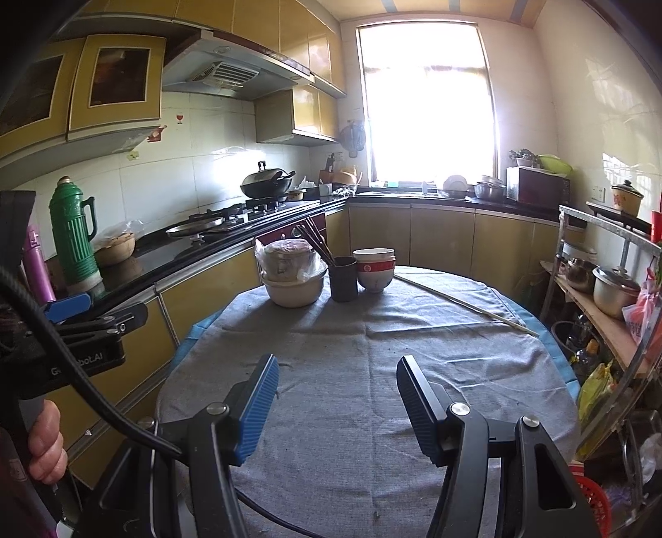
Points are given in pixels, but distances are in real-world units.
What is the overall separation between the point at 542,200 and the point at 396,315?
5.189 feet

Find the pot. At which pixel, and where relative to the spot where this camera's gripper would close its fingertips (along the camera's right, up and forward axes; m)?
(292,273), offset (-0.106, 0.081, 0.485)

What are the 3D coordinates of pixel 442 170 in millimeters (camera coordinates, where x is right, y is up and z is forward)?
(917, 1036, 1853)

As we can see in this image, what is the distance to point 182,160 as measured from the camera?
1.027 m

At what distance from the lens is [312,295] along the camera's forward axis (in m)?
0.656

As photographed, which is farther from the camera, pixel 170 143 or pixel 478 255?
pixel 478 255

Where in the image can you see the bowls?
(375, 269)

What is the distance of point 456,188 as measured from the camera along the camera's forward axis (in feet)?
4.849

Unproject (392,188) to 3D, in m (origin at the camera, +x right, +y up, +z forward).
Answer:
(0.498, 0.894, 2.036)

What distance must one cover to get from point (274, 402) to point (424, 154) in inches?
85.87

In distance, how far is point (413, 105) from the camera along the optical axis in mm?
1669

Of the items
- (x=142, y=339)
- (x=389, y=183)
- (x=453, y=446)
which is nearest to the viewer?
(x=453, y=446)

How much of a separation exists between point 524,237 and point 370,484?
5.411ft

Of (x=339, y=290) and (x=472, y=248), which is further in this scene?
(x=472, y=248)

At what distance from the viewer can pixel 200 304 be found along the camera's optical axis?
698 mm

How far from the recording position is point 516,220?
125.5cm

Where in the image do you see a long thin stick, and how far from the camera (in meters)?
[464,304], 0.607 meters

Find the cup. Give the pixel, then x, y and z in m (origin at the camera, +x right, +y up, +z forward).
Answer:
(344, 277), at (0.022, 0.036, 0.654)

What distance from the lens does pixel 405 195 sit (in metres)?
1.716

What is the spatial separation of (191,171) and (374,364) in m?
1.327

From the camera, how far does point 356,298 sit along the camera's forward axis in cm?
68.7
